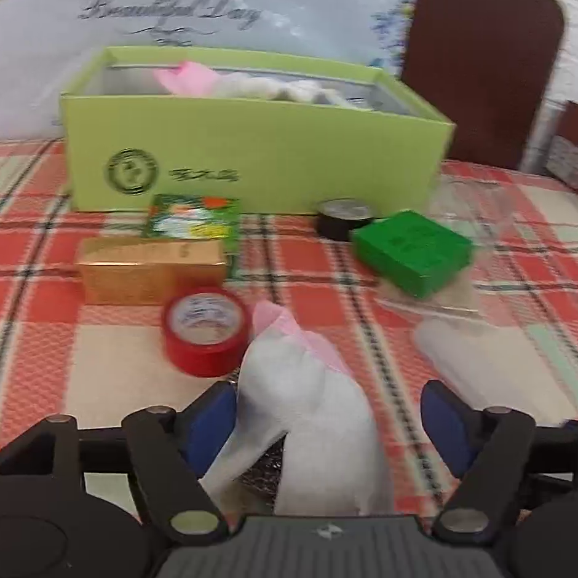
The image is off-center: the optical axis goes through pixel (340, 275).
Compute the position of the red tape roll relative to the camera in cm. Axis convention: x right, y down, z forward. -6.2, 2.3, 22.1
